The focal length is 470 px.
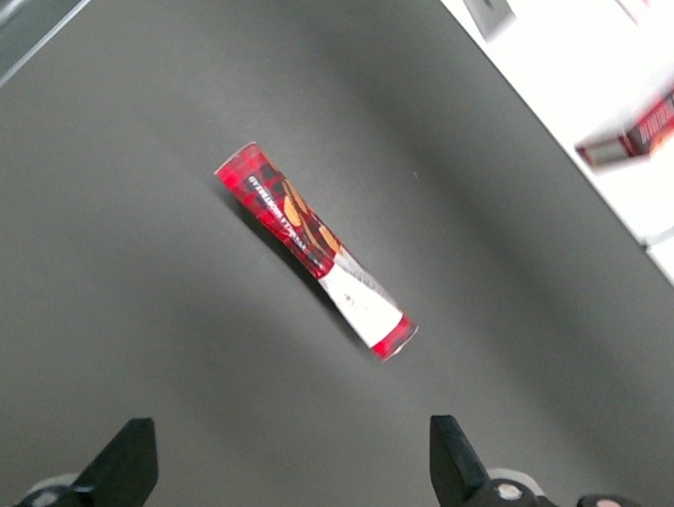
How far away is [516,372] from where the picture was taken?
1.707 feet

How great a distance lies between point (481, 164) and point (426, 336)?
191 mm

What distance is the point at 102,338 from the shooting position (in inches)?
18.85

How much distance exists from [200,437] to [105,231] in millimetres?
238

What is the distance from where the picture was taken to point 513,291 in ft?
1.690

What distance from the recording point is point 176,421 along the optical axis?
48.9 cm

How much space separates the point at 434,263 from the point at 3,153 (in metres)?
0.453

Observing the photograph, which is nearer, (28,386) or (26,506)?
(26,506)

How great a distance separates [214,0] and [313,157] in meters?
0.183

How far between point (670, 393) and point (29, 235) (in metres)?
0.718

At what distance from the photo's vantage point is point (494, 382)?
1.701ft

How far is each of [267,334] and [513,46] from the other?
15.61 inches

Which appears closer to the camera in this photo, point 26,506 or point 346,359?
point 26,506

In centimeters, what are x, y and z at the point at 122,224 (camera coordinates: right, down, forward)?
(-22.0, -3.0, 47.6)

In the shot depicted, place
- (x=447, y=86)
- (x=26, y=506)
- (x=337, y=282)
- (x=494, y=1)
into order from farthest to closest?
(x=447, y=86)
(x=494, y=1)
(x=337, y=282)
(x=26, y=506)

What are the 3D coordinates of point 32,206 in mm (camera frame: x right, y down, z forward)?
(-308, -48, 467)

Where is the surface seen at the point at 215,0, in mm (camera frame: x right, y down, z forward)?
(-122, -252, 474)

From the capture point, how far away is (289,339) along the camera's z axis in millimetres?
496

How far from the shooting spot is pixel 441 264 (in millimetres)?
507

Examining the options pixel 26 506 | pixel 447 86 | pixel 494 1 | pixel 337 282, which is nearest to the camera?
pixel 26 506

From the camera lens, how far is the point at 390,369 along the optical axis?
1.665ft

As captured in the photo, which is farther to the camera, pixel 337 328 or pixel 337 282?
pixel 337 328

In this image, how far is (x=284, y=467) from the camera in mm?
502
